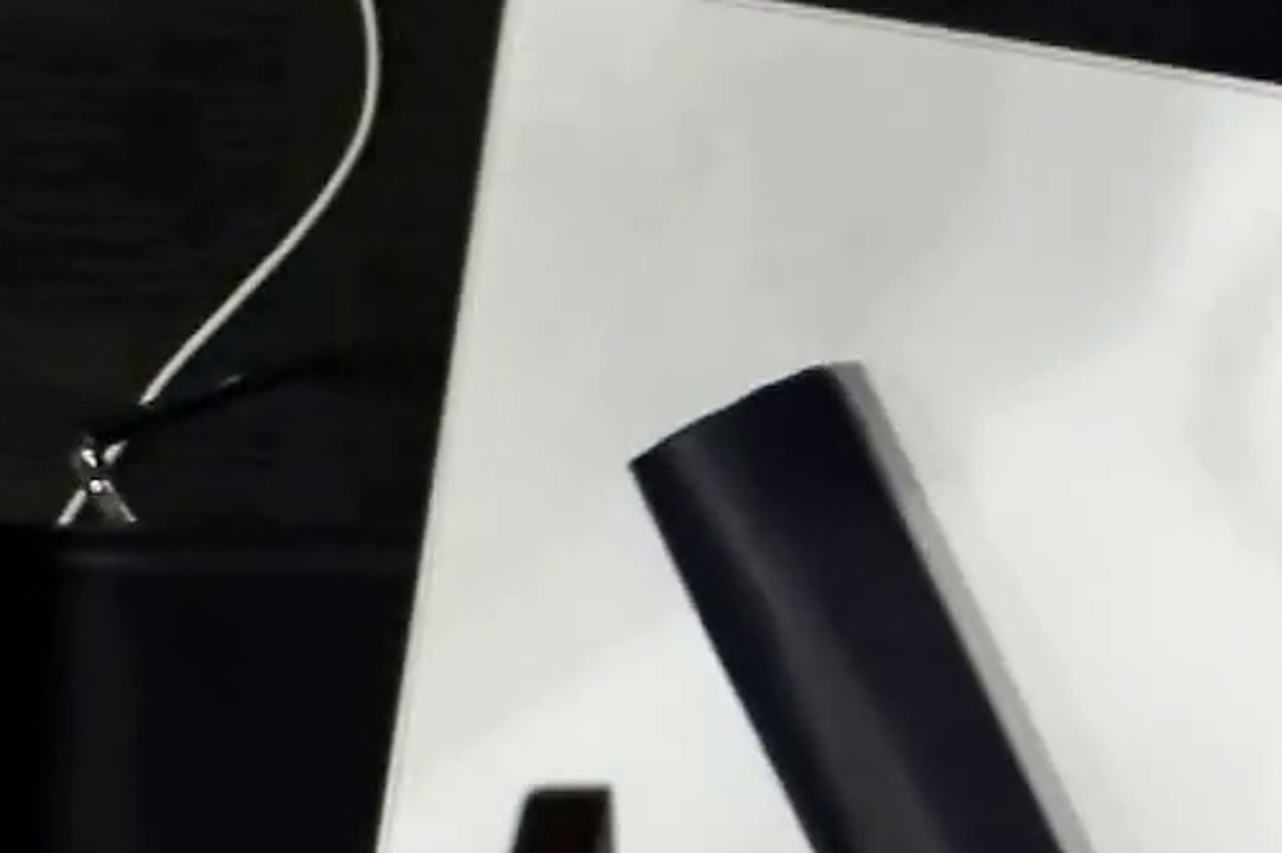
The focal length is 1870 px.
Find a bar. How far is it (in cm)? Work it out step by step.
Pixel: (872, 703)
Opposite edges: (765, 748), (988, 641)
Size in the image = √((988 − 765)² + (748 − 641)²) = 247 px
Real size ≈ 6.4 cm
Distance from the camera = focal length × real size ÷ size in the image = 1870 × 6.4 ÷ 247 = 48.5 cm
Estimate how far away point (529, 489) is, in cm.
51.7
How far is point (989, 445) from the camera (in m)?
0.492
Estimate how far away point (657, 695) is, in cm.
51.8
